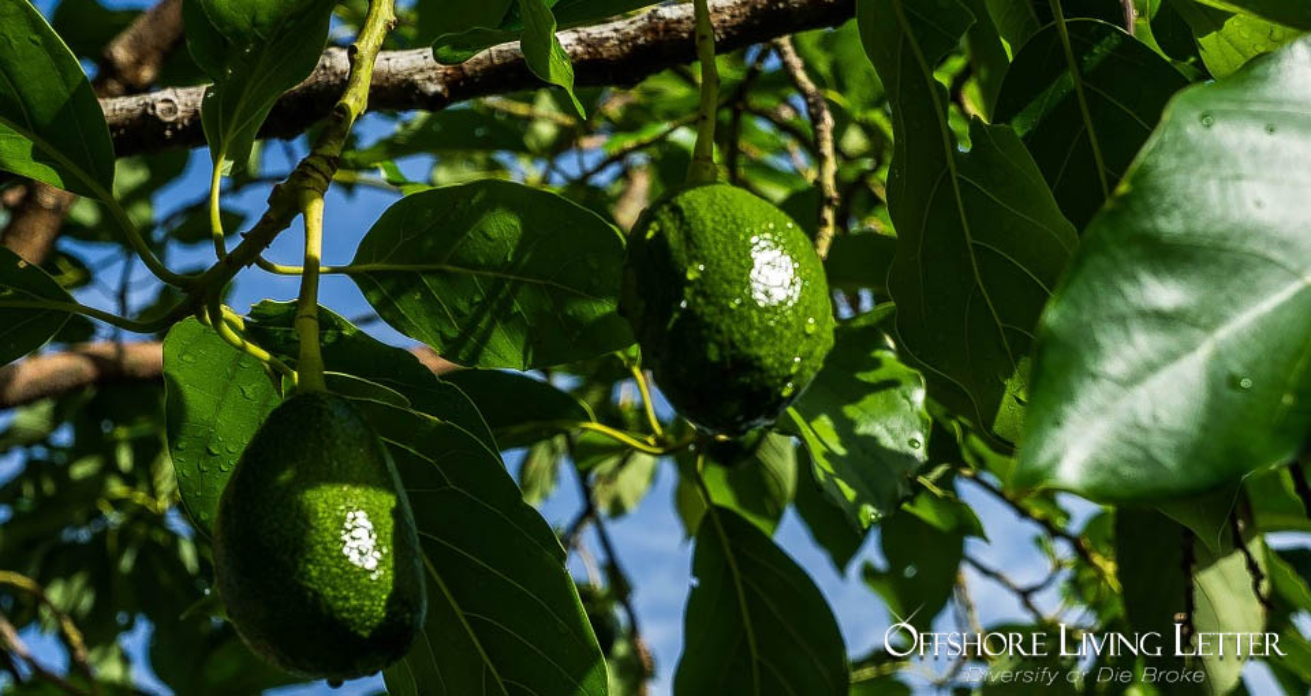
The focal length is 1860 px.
Which object lies further away from the lens, the tree branch at (821, 143) or the avocado stem at (310, 296)? Reply in plain English.
I'd go with the tree branch.

What's the minimum gripper opening that fits around the avocado stem at (310, 296) in centimeters? Reply in plain English.
It measures about 0.7 cm.

will need to grip the tree branch at (821, 143), how wide is it
[centimeters] Reply in plain English.
About 1.0 cm across.

The green avocado fruit at (318, 545) length in centimeters? Reply in plain English.
It's 10.0 cm long.

If you measured the avocado stem at (310, 296) with a tape, what would you get along its longest side in centimeters? Reply in plain English.
7.6 cm end to end.

How far away from the viewer does the green leaf at (496, 274) sit in centimeters? Reply in plain English.
Approximately 81.1 cm.

Ignore everything else; how wide is the green leaf at (496, 274) in centimeters? Reply in plain English.
About 8.0 cm across.

